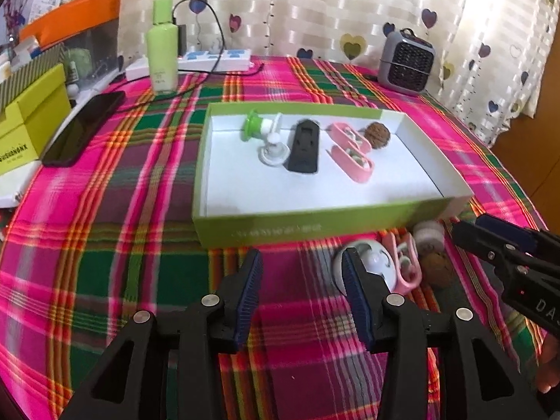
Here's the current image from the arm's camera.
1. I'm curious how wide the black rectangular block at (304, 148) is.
2.4cm
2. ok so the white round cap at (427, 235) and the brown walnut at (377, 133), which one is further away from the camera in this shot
The brown walnut
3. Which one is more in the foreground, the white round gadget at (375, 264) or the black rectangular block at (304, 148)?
The white round gadget
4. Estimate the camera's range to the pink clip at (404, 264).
15.0cm
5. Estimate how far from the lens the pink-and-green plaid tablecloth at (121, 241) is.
13.8cm
